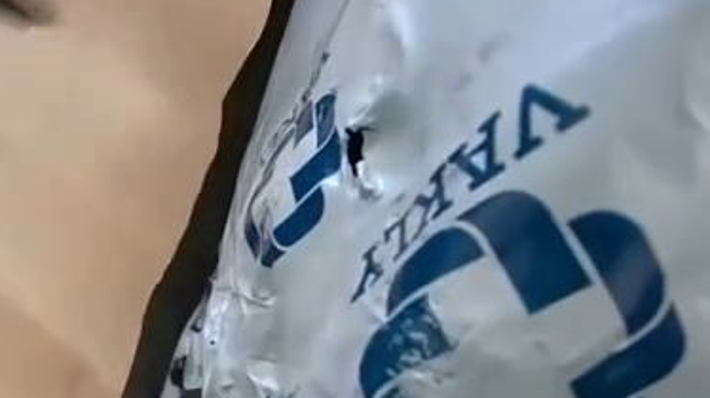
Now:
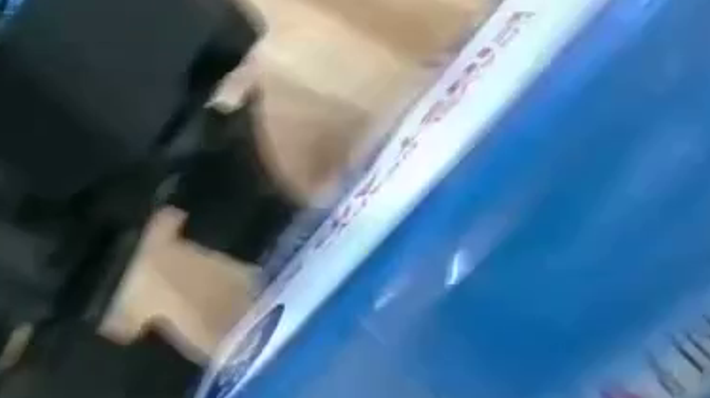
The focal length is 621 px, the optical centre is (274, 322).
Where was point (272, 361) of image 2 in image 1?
moved
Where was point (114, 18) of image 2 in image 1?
out of view
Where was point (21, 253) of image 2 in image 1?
out of view
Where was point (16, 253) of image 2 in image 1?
out of view
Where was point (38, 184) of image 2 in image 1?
out of view
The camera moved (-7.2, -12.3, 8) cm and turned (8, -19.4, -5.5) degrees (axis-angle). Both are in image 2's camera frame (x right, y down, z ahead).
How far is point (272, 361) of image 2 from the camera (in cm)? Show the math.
Same point in image 1: it moved, so can't triangulate
Estimated depth ≈ 7.6 cm
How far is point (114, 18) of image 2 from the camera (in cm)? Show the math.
Same point in image 1: out of view, so can't triangulate
Estimated depth ≈ 12.0 cm
